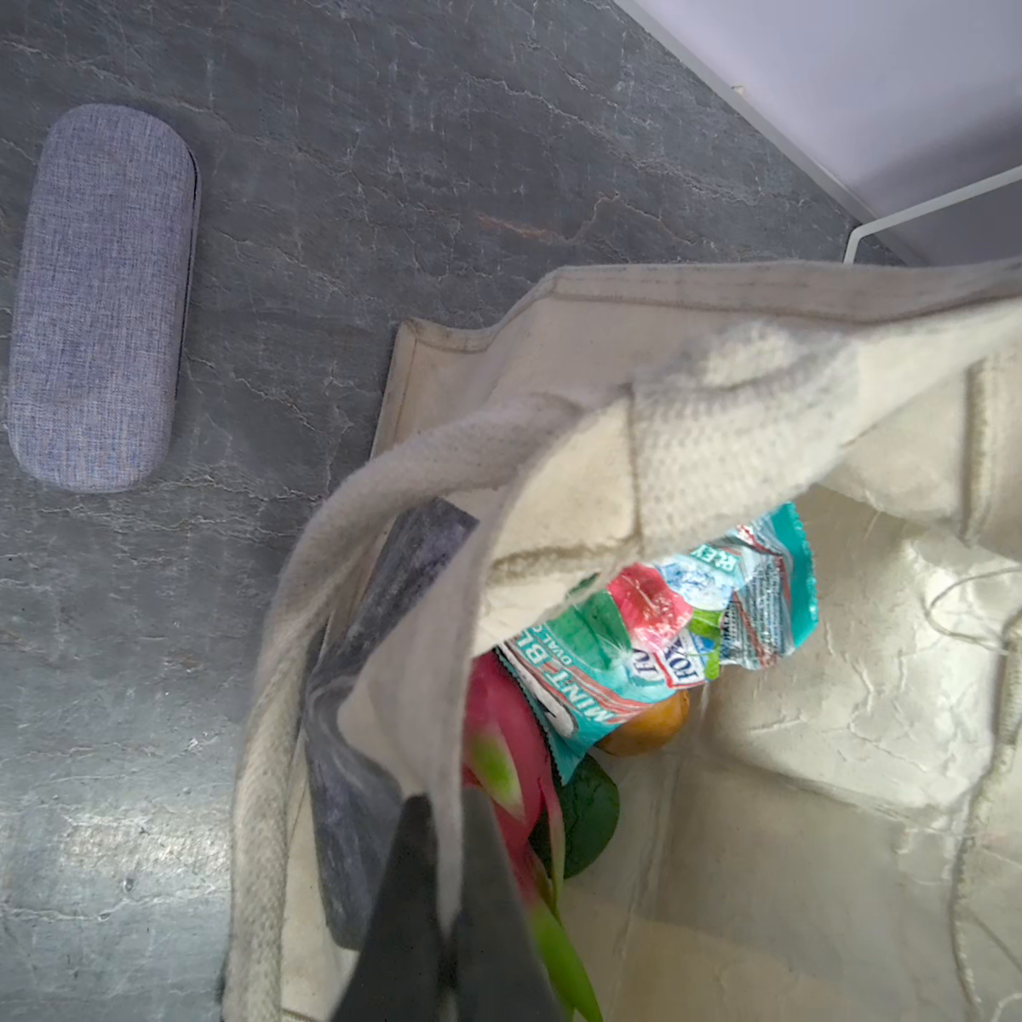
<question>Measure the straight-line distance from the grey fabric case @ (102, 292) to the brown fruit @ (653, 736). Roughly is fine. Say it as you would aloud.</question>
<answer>Three hundred thirty-two millimetres</answer>
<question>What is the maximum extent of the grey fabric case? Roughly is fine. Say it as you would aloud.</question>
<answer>One hundred fifty-eight millimetres</answer>
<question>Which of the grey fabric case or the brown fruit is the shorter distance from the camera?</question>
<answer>The grey fabric case</answer>
